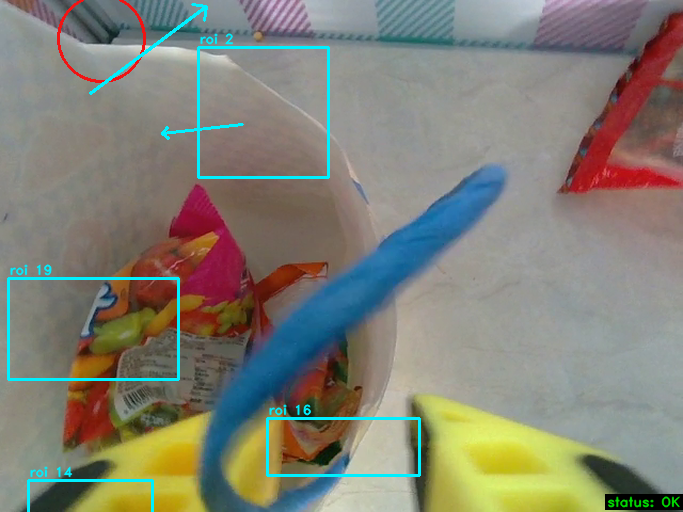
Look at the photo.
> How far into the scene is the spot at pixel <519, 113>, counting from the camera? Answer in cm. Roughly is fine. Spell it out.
forty-three centimetres
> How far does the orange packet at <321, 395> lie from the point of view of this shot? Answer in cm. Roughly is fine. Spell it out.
twenty-eight centimetres
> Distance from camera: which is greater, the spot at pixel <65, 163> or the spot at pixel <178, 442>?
the spot at pixel <65, 163>
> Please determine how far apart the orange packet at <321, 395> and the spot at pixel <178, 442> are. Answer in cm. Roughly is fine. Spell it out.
twenty-two centimetres
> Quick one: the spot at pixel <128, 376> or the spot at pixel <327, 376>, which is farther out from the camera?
the spot at pixel <327, 376>
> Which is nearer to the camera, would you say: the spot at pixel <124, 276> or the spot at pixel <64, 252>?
the spot at pixel <124, 276>
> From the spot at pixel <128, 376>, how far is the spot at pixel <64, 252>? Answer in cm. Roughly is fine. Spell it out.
nine centimetres
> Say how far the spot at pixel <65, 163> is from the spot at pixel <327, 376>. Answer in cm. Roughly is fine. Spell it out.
twenty-three centimetres
